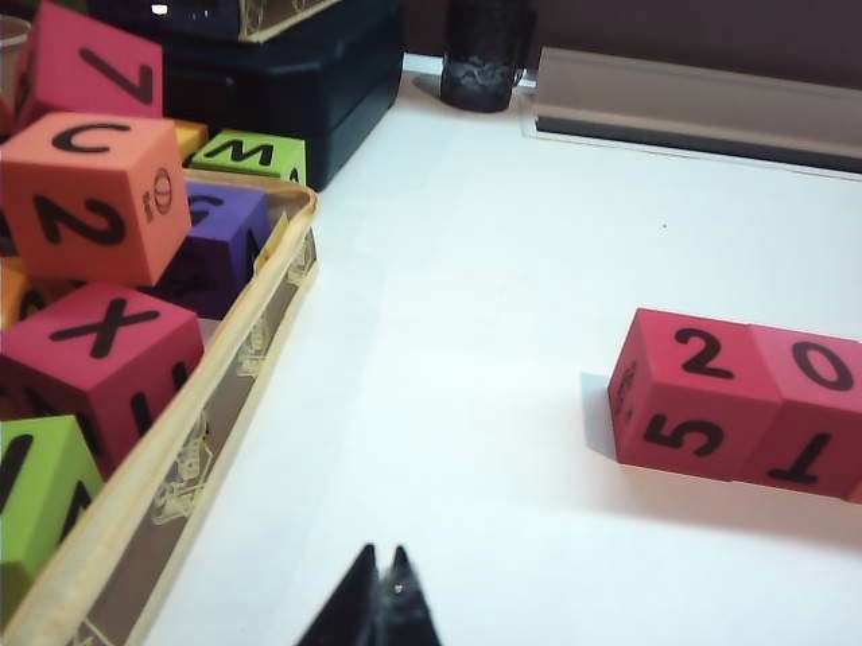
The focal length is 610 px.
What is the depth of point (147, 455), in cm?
18.8
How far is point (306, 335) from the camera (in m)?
0.32
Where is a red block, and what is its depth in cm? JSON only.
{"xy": [810, 451], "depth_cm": 25.5}
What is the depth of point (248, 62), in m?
0.38
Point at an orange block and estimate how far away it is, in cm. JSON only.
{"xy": [90, 182], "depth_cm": 22.1}
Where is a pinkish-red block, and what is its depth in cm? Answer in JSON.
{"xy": [692, 393], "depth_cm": 24.2}
